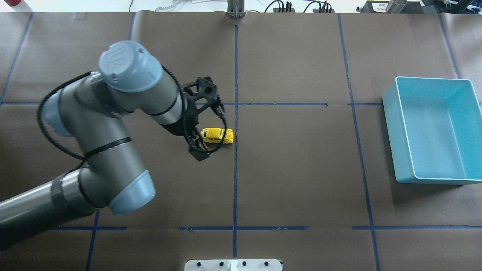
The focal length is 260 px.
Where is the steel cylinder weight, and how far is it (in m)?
(394, 6), 1.076 m
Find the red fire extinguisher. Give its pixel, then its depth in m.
(10, 2), 1.161 m
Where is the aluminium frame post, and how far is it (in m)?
(235, 8), 0.991 m
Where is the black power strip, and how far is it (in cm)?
(275, 6), 118.5 cm
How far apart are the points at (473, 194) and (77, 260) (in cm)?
116.3
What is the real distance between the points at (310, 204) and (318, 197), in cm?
3.4
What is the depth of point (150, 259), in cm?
72.7
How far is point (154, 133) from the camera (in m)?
0.86
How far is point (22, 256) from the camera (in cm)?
71.9
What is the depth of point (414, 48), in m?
0.99
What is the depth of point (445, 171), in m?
0.82
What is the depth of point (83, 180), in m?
0.41
